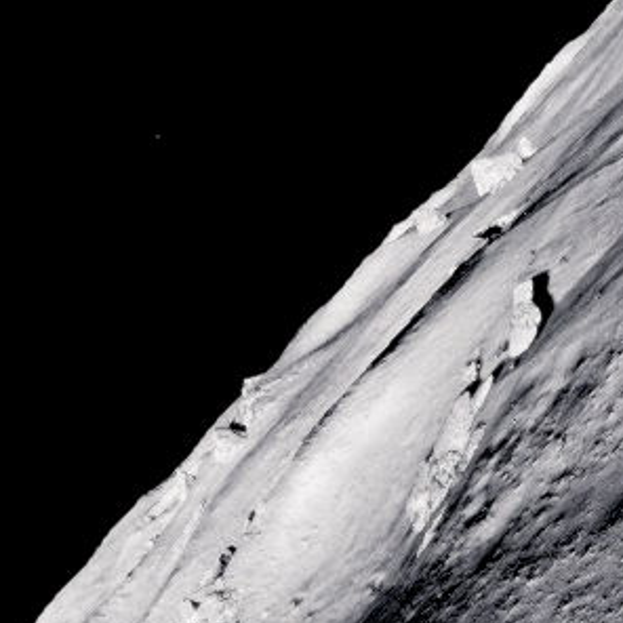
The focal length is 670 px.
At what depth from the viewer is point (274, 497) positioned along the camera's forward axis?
21.4 meters

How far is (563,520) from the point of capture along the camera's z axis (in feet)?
21.3

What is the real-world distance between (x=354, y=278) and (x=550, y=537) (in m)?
71.2

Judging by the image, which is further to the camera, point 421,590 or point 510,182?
point 510,182

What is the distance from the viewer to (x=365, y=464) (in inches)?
684

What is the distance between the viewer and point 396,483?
14623mm

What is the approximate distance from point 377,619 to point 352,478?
7.82 m

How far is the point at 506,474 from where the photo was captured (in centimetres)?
850

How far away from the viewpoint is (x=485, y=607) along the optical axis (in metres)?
6.56

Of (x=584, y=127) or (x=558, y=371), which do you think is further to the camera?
(x=584, y=127)

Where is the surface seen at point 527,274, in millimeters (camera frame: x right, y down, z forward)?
(4784, -732, 15063)

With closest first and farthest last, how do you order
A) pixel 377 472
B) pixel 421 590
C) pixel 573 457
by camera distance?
pixel 573 457 < pixel 421 590 < pixel 377 472

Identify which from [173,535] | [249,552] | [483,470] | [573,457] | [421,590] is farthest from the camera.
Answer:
[173,535]

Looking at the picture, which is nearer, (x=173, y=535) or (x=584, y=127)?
(x=584, y=127)

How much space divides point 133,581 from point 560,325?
62731 mm

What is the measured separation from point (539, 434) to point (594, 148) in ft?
54.6

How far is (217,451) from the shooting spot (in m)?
60.0

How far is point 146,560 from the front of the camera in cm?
6458

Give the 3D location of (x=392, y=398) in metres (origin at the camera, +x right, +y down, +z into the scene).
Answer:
(2.25, 2.47, 18.33)

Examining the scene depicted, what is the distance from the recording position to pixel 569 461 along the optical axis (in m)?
7.29

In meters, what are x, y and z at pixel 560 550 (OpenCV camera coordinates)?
(2.36, 2.26, 6.07)

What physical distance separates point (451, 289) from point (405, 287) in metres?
19.3

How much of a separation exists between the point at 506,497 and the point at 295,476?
44.8 ft
